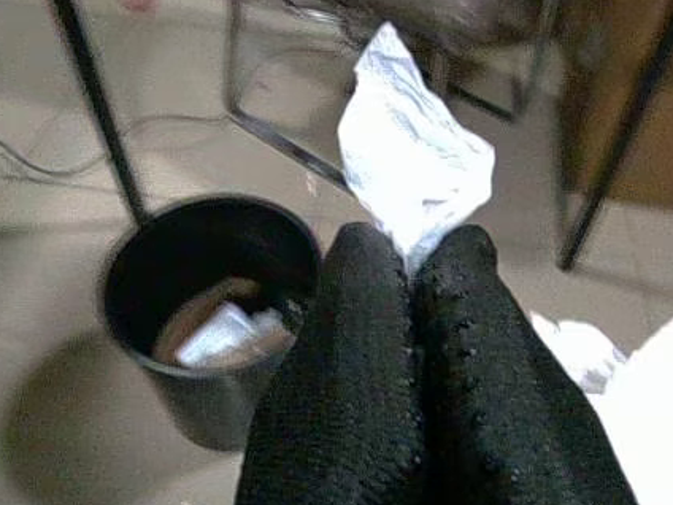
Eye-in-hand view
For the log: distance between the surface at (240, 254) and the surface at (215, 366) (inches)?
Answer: 5.6 inches
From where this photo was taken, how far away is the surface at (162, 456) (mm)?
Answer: 842 millimeters
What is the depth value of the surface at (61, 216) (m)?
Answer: 1.058 meters
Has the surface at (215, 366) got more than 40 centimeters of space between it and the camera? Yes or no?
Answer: yes
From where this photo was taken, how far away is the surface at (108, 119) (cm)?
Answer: 87.2 centimeters
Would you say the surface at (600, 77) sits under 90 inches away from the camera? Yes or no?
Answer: yes
